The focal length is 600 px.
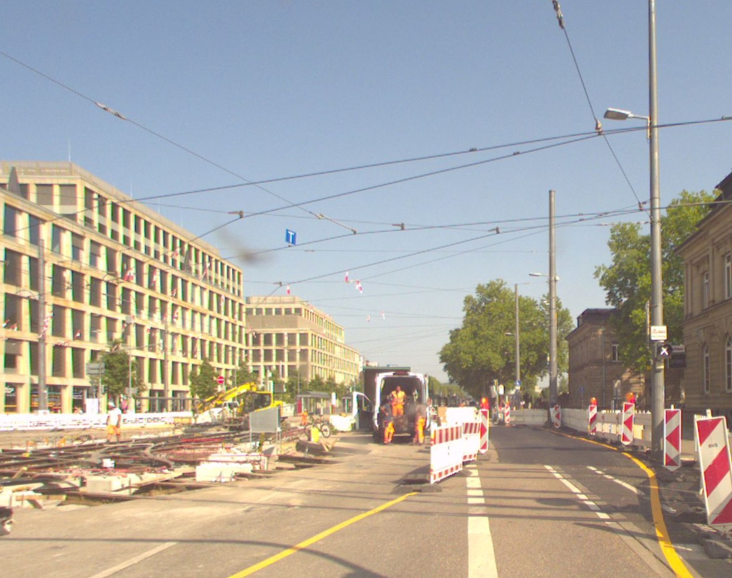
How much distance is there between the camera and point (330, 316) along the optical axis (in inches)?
1097

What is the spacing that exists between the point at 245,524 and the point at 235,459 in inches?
416

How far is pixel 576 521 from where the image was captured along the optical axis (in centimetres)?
645

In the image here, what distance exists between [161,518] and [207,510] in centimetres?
57

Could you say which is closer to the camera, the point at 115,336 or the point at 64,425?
the point at 64,425

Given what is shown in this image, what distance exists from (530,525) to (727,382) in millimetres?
24721

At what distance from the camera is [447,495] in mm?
8814

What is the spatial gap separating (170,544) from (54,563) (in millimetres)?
974

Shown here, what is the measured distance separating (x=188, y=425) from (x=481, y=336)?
4010 cm

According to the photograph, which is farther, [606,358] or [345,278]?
[606,358]

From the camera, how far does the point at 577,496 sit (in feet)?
26.7

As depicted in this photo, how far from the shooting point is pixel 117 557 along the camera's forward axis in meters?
6.23

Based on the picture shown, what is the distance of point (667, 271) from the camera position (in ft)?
163

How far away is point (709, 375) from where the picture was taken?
26787 millimetres

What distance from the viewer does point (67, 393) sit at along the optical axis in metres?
65.1

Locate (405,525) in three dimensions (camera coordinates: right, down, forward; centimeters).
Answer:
(46, 269, 674)

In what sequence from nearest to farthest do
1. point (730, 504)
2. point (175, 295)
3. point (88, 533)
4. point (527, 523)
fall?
point (730, 504) < point (527, 523) < point (88, 533) < point (175, 295)

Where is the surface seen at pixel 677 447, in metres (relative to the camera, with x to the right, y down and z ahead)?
(5.62, 2.74, 9.68)

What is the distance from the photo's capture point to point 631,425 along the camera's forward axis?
14.7 meters

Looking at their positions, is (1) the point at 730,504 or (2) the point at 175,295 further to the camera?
(2) the point at 175,295

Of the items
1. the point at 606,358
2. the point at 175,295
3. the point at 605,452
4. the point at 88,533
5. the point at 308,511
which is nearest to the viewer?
the point at 88,533

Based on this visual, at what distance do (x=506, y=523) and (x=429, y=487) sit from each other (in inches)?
122

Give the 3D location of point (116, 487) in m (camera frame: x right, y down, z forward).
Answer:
(-4.69, 3.91, 12.77)
